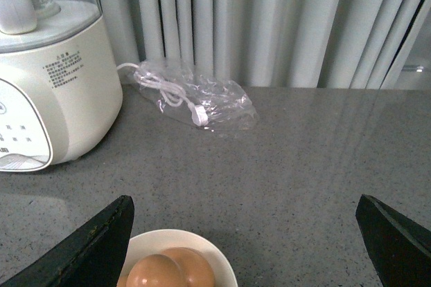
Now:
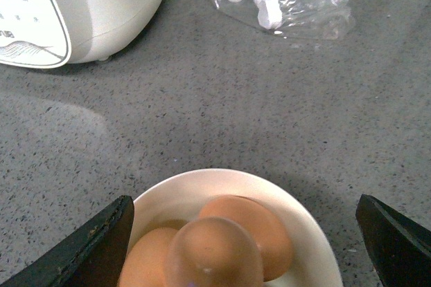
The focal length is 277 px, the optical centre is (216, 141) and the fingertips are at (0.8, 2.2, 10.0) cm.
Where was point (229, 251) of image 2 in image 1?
[163, 272]
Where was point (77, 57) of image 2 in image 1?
[56, 161]
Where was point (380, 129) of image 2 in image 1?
[278, 190]
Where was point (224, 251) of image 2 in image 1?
[161, 273]
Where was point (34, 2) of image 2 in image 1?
[29, 129]
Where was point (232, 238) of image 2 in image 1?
[166, 265]
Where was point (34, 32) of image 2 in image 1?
[26, 147]
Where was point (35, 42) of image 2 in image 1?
[25, 153]
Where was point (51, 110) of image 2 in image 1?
[33, 203]
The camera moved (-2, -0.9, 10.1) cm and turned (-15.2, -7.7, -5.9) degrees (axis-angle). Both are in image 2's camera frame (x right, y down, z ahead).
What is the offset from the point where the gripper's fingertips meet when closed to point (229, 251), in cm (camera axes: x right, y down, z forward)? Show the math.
Same point in image 1: (163, 272)
Lens distortion: small
With the camera's turn undone = (163, 272) rotated by (15.2, 7.7, 5.9) degrees = (195, 185)
Disparity in y = 185 − 251 = -66 px
Pixels from centre = 185 − 141 = 44 px
Depth = (focal length × move down − pixels from centre × move ahead) / disparity = (277 × (-0.9) − 44 × 10.1) / (-66) = (-249.3 − 444.4) / (-66) = -693.7 / (-66) = 10.5 cm
Right of the camera = (x − centre x) × depth / focal length = (229 − 216) × 10.5 / 277 = 0.5 cm
Down from the camera = (y − centre y) × depth / focal length = (251 − 141) × 10.5 / 277 = 4.2 cm
Offset = (right, down, depth) − fingertips = (0.5, 4.2, 10.5) − (0.8, 2.2, 10.0) = (-0.3, 2.0, 0.5) cm
Would closing now pinch that exact spot? no
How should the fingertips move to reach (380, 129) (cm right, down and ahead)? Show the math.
Same point in image 1: (278, 190)
Lens distortion: small
With the camera's turn undone = (278, 190) rotated by (15.2, 7.7, 5.9) degrees = (316, 125)
Disparity in x = 316 − 380 = -64 px
Pixels from centre = 316 − 216 = 100 px
Depth = (focal length × move right − pixels from centre × move ahead) / disparity = (277 × (-2) − 100 × 10.1) / (-64) = (-554 − 1010) / (-64) = -1564 / (-64) = 24.4 cm
Right of the camera = (x − centre x) × depth / focal length = (380 − 216) × 24.4 / 277 = 14.4 cm
Down from the camera = (y − centre y) × depth / focal length = (129 − 141) × 24.4 / 277 = -1.1 cm
Offset = (right, down, depth) − fingertips = (14.4, -1.1, 24.4) − (0.8, 2.2, 10.0) = (13.6, -3.3, 14.4) cm
Would closing now pinch that exact spot? no
